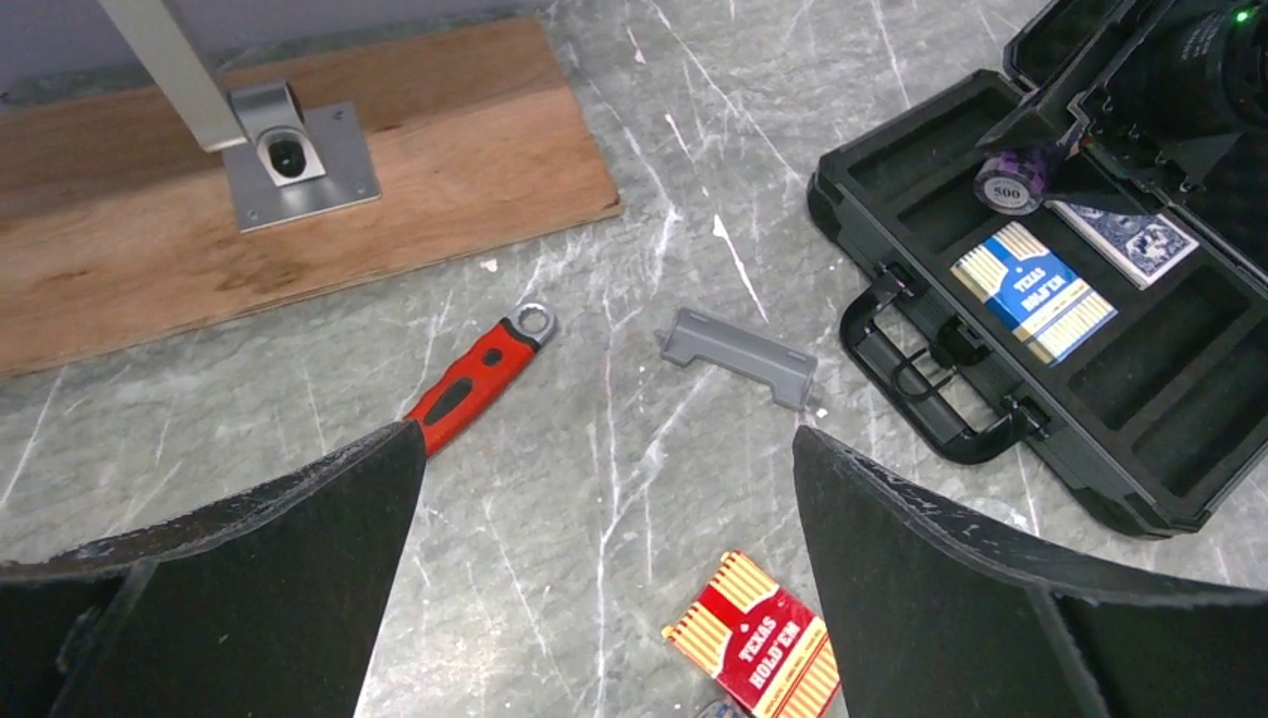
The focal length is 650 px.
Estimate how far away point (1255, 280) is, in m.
0.457
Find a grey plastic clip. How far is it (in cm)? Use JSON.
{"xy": [702, 337], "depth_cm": 45.7}
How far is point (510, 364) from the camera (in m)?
0.426
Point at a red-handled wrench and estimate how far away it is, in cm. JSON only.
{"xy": [491, 365], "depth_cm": 42.5}
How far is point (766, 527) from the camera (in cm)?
41.0
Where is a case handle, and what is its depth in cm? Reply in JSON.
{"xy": [962, 445], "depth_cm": 42.4}
